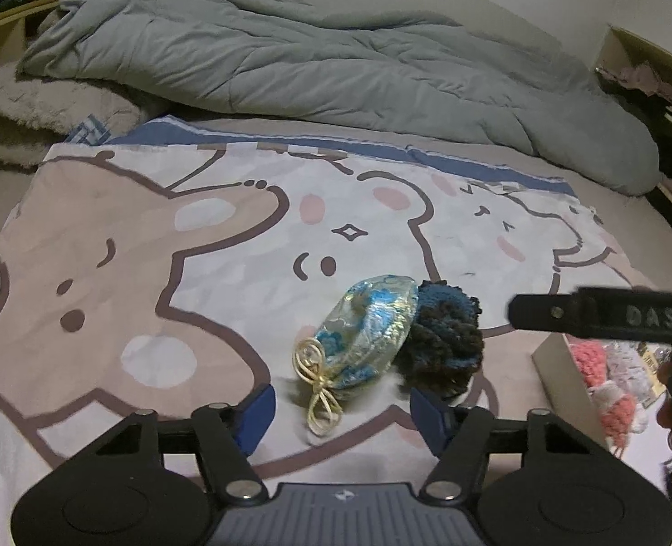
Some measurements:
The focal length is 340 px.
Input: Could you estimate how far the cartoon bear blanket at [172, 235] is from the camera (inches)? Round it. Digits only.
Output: 12
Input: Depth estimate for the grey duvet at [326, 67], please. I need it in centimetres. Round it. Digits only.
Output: 56
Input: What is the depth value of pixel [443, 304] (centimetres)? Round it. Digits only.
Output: 25
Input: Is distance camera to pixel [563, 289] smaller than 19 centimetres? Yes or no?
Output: No.
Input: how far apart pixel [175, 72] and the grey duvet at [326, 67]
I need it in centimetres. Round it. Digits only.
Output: 27
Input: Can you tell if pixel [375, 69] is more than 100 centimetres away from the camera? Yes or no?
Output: No.
